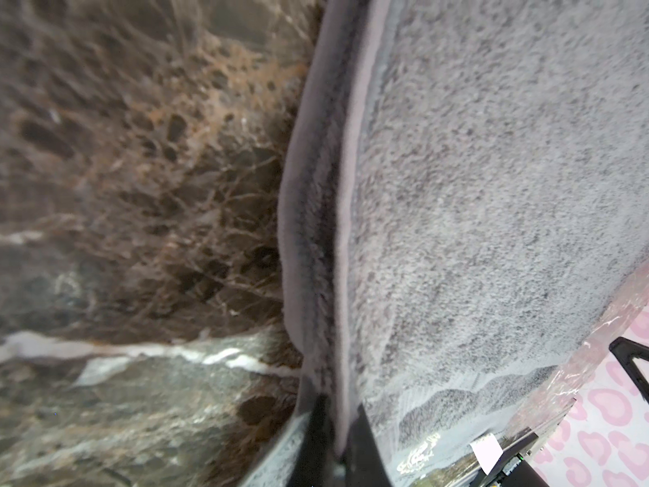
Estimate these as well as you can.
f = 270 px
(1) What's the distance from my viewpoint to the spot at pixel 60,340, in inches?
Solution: around 2.8 in
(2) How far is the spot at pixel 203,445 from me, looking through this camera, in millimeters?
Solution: around 112 mm
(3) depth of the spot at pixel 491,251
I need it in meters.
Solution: around 0.104 m
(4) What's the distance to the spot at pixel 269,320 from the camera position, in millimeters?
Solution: around 99 mm
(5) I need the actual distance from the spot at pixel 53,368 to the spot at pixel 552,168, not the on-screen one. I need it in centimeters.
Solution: around 16.9 cm
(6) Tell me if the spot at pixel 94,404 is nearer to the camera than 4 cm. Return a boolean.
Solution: false
